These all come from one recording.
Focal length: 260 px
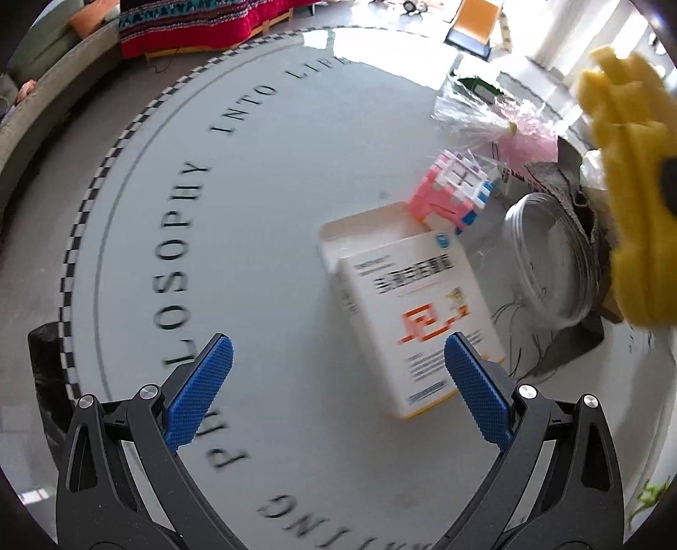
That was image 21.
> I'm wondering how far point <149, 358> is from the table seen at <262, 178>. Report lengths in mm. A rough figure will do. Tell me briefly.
About 143 millimeters apart.
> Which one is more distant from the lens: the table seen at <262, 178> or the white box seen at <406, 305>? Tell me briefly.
The more distant is the table.
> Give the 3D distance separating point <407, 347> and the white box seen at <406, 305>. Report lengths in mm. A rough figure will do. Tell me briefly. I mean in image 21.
roughly 22 millimeters
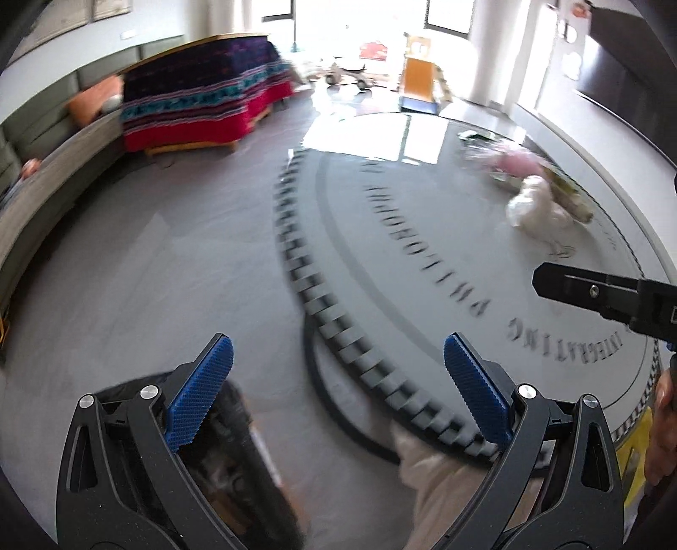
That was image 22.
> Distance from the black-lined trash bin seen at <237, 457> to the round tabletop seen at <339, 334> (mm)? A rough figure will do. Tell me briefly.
That's roughly 253 millimeters.
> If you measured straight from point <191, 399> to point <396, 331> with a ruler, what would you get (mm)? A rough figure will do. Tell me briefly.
Just about 157 millimeters.
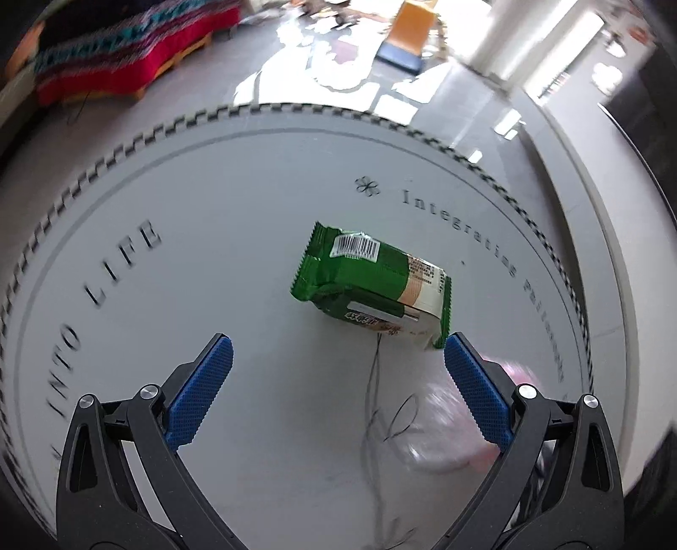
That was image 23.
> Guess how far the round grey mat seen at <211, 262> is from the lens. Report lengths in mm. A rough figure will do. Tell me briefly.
It's about 169 millimeters away.
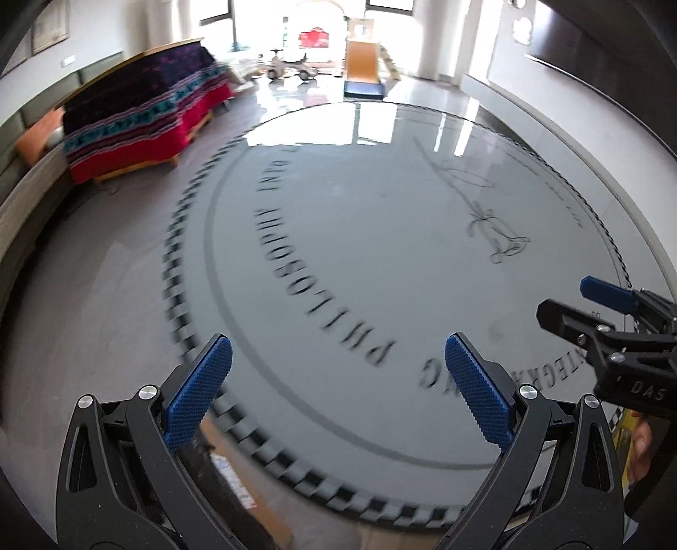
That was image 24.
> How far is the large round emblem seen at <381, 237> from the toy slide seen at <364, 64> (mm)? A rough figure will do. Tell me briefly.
2615 millimeters or so.
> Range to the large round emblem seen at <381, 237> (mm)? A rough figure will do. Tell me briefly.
Estimated at 263 millimeters.
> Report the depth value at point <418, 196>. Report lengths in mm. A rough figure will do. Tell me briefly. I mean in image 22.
The depth is 315 millimeters.
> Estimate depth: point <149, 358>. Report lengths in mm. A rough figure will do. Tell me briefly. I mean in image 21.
Maybe 123 millimeters.
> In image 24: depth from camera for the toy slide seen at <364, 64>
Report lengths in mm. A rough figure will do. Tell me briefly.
The camera is 1952 millimeters from the toy slide seen at <364, 64>.
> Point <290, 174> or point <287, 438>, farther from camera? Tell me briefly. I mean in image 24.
I think point <290, 174>.
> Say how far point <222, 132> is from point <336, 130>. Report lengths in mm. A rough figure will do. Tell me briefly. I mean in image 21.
About 96 millimeters apart.
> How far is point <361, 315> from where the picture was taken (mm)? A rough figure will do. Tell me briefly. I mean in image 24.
Close to 209 millimeters.
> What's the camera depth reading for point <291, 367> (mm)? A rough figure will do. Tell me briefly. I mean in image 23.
I'd say 160 millimeters.
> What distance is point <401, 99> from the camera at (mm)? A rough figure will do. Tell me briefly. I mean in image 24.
The camera is 1916 millimeters from point <401, 99>.
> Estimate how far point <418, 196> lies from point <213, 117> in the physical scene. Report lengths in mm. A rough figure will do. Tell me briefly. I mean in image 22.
Roughly 1229 millimeters in a straight line.
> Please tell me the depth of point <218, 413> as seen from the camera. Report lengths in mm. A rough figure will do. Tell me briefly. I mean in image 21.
Estimated at 121 millimeters.
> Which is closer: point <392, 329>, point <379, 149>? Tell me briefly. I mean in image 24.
That would be point <392, 329>.
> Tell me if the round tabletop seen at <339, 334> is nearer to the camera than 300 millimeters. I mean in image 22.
Yes
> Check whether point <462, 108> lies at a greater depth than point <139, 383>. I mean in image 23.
Yes
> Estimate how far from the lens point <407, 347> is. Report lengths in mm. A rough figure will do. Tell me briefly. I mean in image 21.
The depth is 127 millimeters.
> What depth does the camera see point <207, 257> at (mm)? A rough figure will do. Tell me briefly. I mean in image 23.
170 millimeters from the camera.
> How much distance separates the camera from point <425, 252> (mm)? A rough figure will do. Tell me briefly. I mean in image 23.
It's about 226 millimeters away.
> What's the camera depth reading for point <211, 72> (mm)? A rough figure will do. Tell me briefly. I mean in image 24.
Depth: 1168 millimeters.
